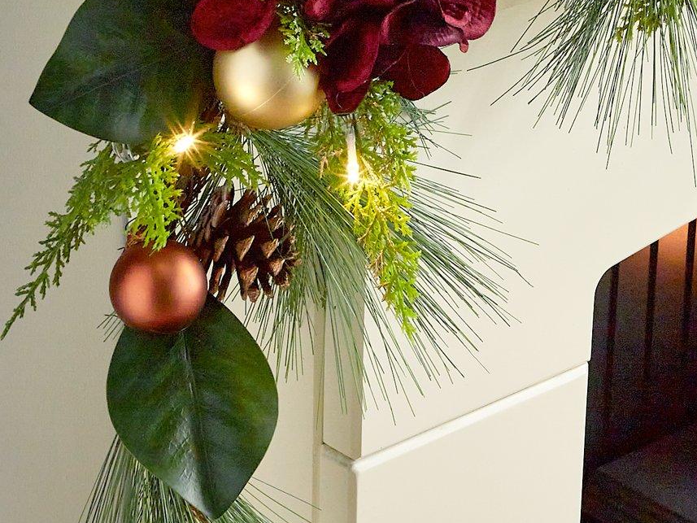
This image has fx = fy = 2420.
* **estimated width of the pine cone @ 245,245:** 6 centimetres
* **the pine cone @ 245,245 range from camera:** 125 centimetres
